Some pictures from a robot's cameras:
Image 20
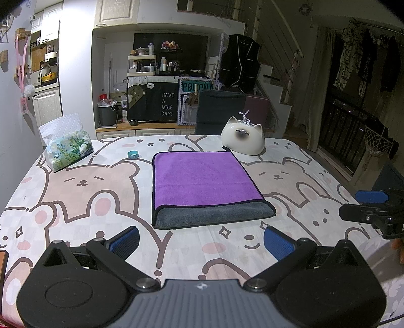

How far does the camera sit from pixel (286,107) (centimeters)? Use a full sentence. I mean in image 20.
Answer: The camera sees pixel (286,107) at a depth of 235.1 cm.
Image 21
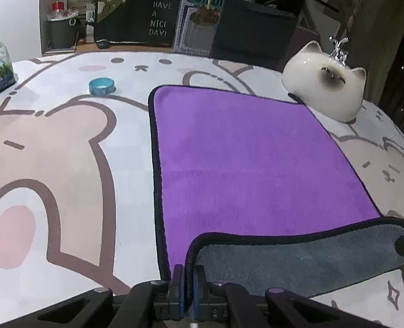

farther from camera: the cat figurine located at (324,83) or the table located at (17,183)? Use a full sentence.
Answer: Comparing the cat figurine located at (324,83) with the table located at (17,183), the object at greater depth is the cat figurine.
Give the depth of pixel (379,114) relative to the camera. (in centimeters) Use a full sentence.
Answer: Pixel (379,114) sits 62.9 cm from the camera.
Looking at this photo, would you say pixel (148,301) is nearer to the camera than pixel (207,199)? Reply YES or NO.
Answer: YES
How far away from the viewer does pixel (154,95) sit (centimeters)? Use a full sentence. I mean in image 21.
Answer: The range from the camera to pixel (154,95) is 35.5 cm.
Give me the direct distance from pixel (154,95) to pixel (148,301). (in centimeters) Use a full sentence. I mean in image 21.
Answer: The Euclidean distance from pixel (154,95) to pixel (148,301) measures 31.4 cm.
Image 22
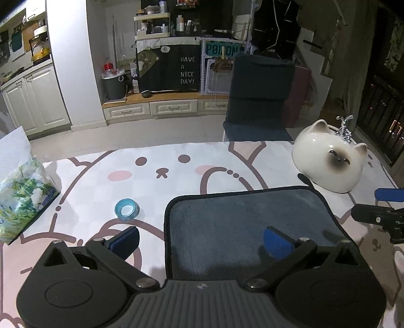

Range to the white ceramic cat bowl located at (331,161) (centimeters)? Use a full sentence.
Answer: In camera coordinates, the white ceramic cat bowl located at (331,161) has a depth of 30.4 cm.
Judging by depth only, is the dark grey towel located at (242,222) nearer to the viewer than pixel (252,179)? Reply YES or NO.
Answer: YES
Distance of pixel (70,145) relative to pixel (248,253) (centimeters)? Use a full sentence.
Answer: Measured in 3D, the distance from pixel (248,253) to pixel (70,145) is 202.7 cm.
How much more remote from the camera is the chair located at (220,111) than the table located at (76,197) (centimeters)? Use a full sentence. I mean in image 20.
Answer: From the camera, the chair located at (220,111) is more distant than the table located at (76,197) by 94.5 cm.
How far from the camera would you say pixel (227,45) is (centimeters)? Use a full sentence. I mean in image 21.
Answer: The z-distance from the camera to pixel (227,45) is 109.8 cm.
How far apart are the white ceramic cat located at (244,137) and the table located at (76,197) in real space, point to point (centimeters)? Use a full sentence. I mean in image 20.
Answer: The distance of the white ceramic cat located at (244,137) from the table located at (76,197) is about 59.4 cm.
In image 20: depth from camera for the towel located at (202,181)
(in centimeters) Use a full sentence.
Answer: As far as I can tell, the towel located at (202,181) is 53.5 cm from the camera.
